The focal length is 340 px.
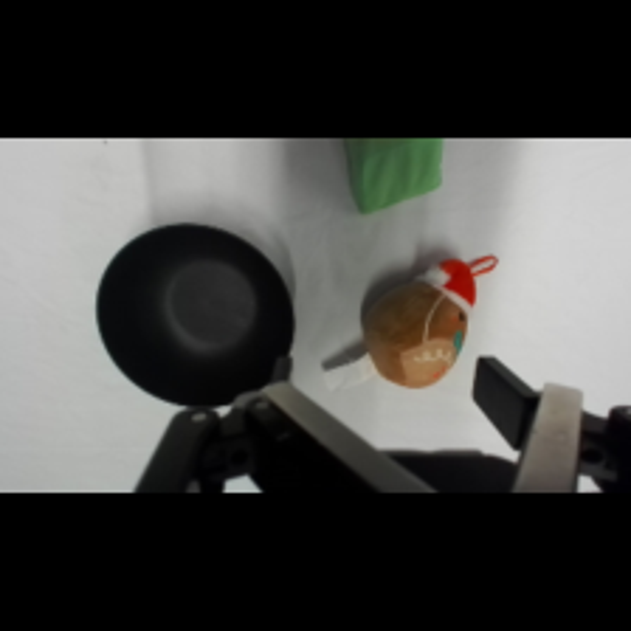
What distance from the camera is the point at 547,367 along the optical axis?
407mm

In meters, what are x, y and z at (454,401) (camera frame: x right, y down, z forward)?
(0.169, 0.100, 0.416)

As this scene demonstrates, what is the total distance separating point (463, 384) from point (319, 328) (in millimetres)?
188

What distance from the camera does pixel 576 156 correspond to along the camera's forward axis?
33.8 cm

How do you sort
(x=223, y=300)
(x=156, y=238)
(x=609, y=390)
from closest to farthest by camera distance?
(x=156, y=238) → (x=223, y=300) → (x=609, y=390)

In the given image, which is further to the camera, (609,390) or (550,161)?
(609,390)

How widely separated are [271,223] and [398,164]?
0.133 m

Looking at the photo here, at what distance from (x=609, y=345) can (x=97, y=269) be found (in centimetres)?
58.2

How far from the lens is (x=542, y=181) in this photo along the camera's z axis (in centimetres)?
34.4

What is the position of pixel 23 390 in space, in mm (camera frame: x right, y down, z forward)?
(-337, 81, 393)

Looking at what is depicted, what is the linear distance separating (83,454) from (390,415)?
0.383 metres

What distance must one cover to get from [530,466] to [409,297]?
24.8 centimetres

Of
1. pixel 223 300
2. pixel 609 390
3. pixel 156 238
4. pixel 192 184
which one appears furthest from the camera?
pixel 609 390

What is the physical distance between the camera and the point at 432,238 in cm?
35.7

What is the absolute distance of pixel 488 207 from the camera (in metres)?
0.349

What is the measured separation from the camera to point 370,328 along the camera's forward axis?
331mm

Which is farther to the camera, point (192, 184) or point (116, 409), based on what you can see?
point (116, 409)

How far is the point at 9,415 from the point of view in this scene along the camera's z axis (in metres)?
0.402

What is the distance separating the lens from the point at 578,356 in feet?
1.325

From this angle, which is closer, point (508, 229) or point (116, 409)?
point (508, 229)

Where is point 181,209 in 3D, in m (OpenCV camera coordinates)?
(-0.135, -0.110, 0.340)

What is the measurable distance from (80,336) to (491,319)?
1.508 ft

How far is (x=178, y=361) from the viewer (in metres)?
0.369
